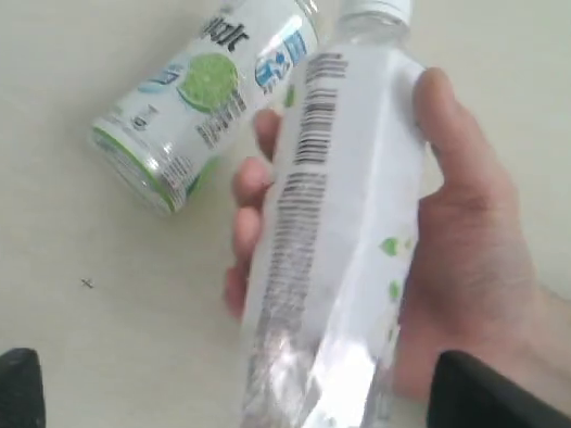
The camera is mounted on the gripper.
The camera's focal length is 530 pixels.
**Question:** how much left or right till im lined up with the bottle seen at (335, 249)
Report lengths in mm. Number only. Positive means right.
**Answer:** 34

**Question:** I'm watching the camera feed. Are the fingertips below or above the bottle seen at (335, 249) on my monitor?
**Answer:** below

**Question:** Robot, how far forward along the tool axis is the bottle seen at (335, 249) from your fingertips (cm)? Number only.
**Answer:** 6.3

